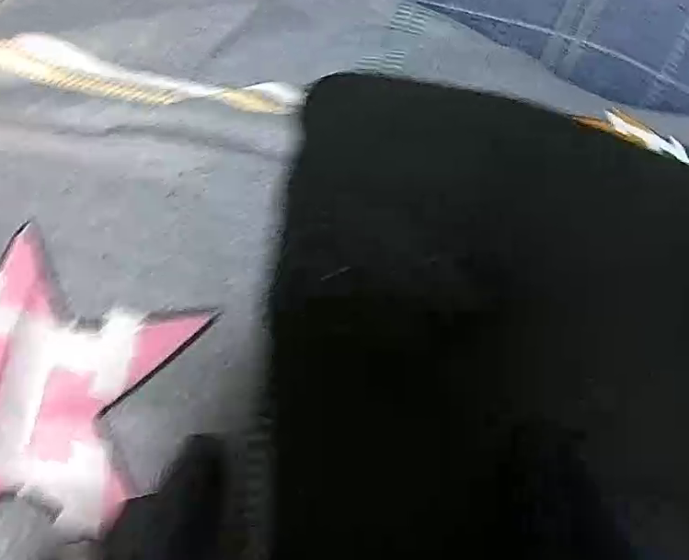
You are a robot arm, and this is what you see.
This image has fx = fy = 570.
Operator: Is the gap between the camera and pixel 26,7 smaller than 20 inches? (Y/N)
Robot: Y
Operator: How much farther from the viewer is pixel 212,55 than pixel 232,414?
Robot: 3.4 inches
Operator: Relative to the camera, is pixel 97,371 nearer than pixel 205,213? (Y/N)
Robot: Y
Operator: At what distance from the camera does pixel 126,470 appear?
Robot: 5.0 inches
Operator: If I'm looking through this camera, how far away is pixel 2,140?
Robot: 7.0 inches
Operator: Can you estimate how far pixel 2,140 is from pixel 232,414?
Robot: 5.4 inches
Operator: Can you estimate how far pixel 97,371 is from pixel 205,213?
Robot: 2.4 inches
